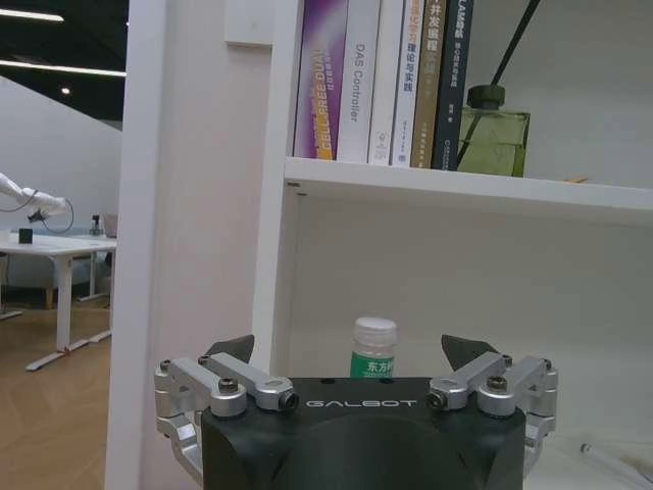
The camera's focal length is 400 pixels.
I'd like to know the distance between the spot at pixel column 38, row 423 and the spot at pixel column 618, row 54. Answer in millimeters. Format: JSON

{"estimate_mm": 2445}

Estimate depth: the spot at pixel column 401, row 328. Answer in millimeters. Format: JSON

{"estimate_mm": 588}

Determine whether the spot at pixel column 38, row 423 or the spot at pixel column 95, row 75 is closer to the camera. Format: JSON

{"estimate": "spot at pixel column 38, row 423"}

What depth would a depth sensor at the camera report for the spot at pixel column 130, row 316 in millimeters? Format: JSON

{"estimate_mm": 585}

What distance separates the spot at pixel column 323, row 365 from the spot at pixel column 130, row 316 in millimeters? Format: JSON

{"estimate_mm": 291}

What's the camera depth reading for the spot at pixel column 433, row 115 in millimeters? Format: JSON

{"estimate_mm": 387}

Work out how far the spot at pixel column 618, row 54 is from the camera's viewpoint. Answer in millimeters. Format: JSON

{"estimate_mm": 568}

